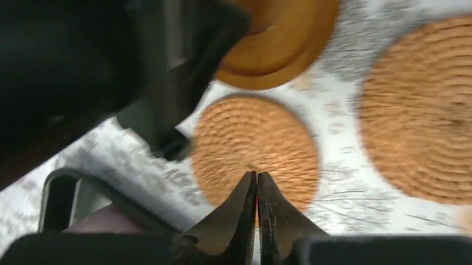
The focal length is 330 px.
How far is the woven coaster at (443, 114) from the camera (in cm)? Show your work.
Physical span ≈ 10.5 cm
Edge pixels: (443, 19), (443, 202)
Span in the image = 202 − 19 = 183 px
Depth = focal length × physical span / span in the image = 330 × 10.5 / 183 = 18.9 cm
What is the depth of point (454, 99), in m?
0.18
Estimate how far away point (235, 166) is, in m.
0.24
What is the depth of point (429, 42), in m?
0.17
